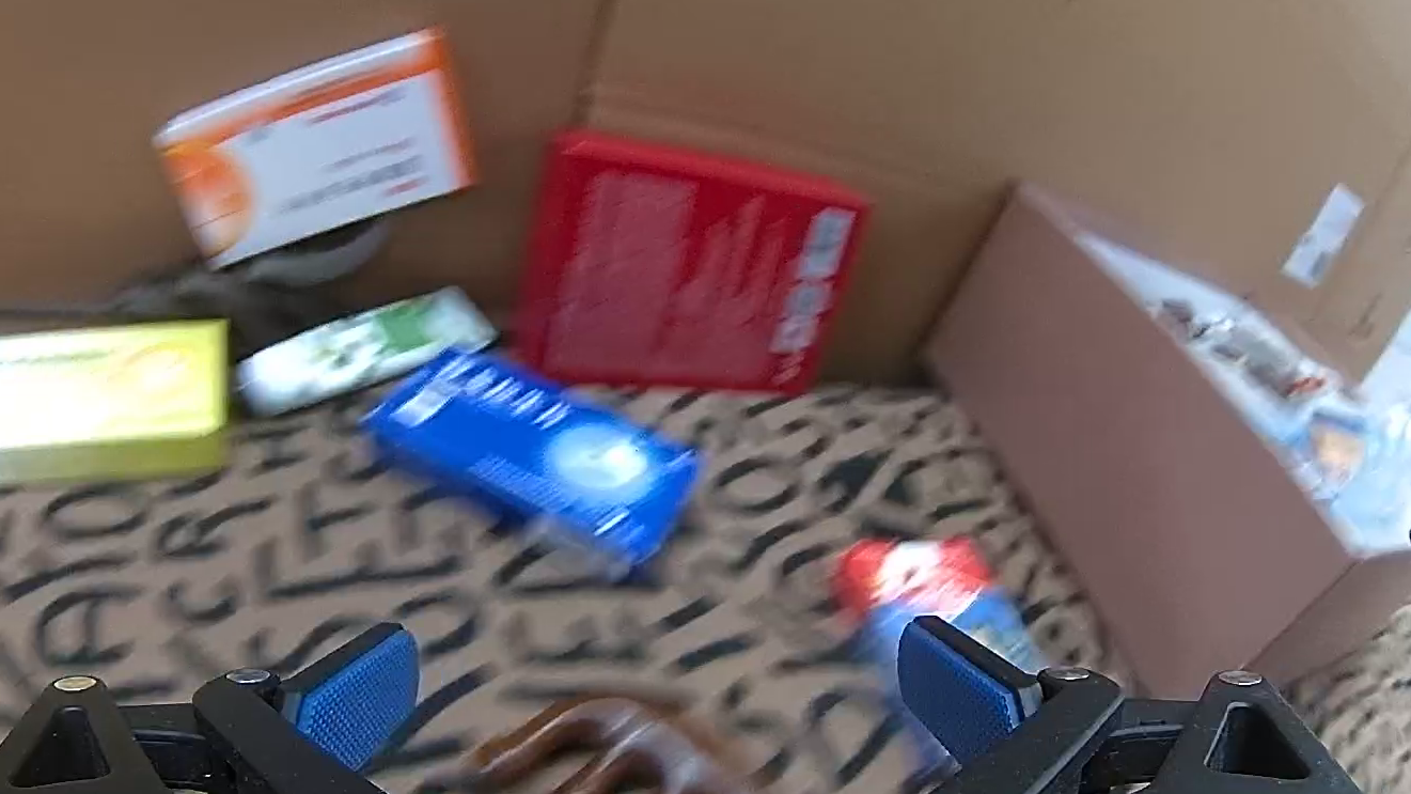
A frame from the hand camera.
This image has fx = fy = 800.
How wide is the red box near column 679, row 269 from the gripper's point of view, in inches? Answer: I'd put it at 3.9 inches.
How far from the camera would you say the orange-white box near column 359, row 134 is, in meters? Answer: Estimated at 0.270 meters.
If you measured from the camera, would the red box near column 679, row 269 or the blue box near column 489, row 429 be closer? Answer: The blue box is the nearer one.
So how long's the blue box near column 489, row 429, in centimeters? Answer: Estimated 10.9 centimeters.
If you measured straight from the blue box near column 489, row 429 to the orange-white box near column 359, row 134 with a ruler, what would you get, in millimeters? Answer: Around 124 millimeters, point to point.
